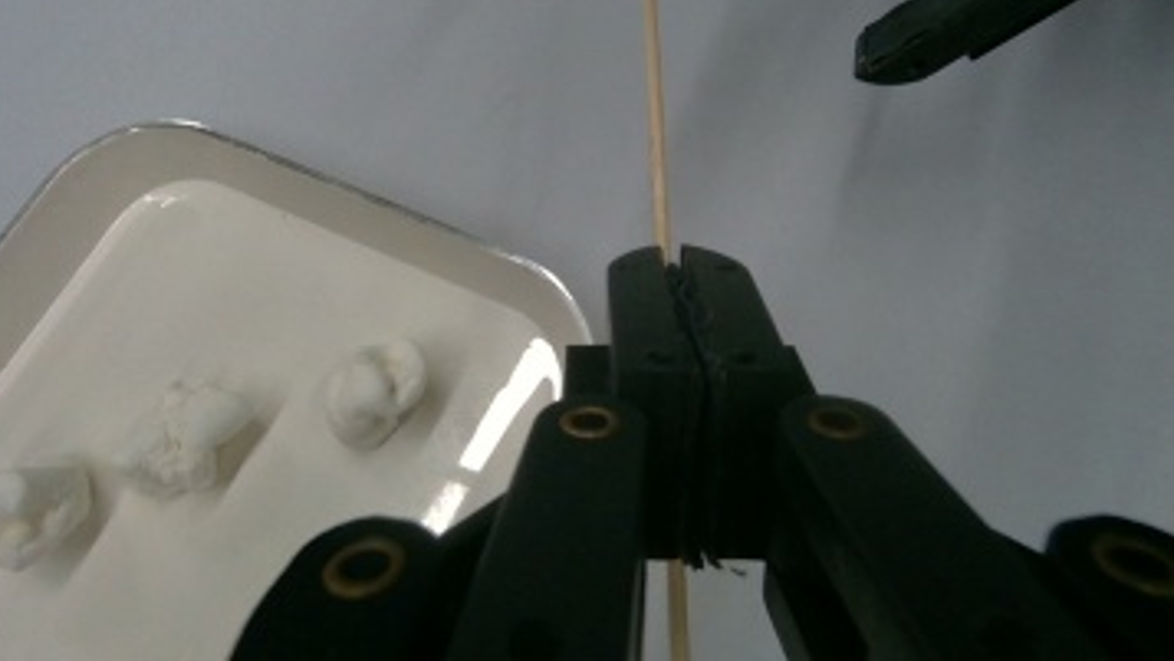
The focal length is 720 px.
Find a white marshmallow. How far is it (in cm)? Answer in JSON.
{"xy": [31, 504], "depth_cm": 14.9}
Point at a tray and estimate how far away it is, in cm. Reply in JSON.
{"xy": [195, 264], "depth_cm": 18.8}
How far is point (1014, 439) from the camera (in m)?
0.17
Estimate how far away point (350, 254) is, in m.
0.19
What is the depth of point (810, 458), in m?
0.07
